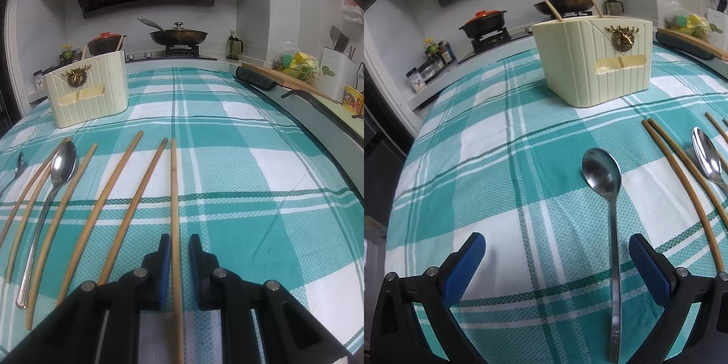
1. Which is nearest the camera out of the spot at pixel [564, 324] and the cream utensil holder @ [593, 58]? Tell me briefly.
The spot at pixel [564, 324], by the look of it.
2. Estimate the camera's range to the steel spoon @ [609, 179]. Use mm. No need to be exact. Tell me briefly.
The steel spoon @ [609, 179] sits about 143 mm away.
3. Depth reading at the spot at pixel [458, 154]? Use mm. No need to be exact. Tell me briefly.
The spot at pixel [458, 154] sits about 230 mm away.
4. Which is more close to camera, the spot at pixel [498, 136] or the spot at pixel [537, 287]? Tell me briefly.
Pretty sure it's the spot at pixel [537, 287].
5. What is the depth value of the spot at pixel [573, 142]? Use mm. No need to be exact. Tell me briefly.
Maybe 186 mm.
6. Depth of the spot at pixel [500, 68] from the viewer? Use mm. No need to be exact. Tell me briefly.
The camera is 440 mm from the spot at pixel [500, 68].
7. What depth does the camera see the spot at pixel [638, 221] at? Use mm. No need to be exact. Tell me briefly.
122 mm or so.
